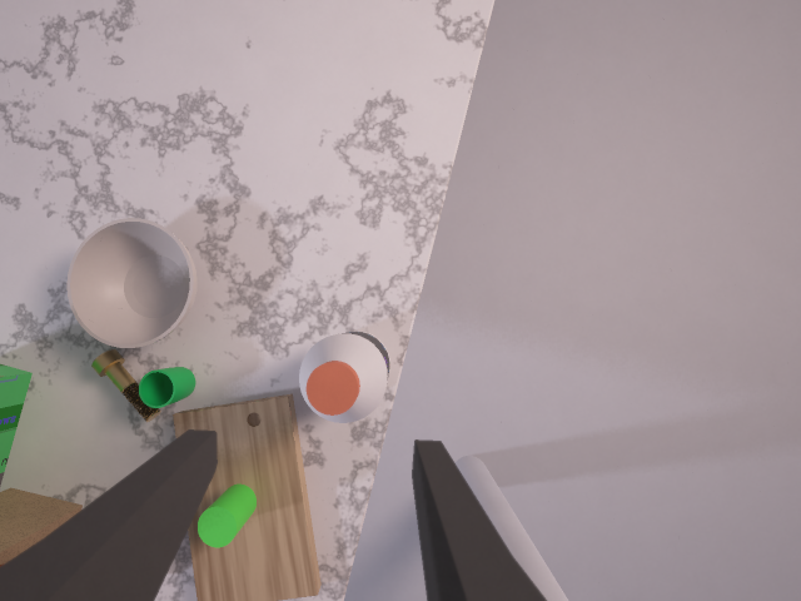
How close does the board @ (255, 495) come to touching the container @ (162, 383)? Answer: roughly 11 millimetres
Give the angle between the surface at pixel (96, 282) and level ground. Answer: roughly 58 deg
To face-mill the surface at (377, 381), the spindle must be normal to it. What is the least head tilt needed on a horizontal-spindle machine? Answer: roughly 28 deg
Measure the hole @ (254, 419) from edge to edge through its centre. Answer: roughly 13 millimetres
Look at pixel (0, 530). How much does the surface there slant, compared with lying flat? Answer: roughly 90 deg
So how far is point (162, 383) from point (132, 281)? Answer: roughly 103 millimetres
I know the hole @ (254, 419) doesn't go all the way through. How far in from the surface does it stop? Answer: roughly 6 millimetres
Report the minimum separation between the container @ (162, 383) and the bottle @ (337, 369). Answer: roughly 125 millimetres
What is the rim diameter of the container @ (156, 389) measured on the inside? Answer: roughly 29 millimetres
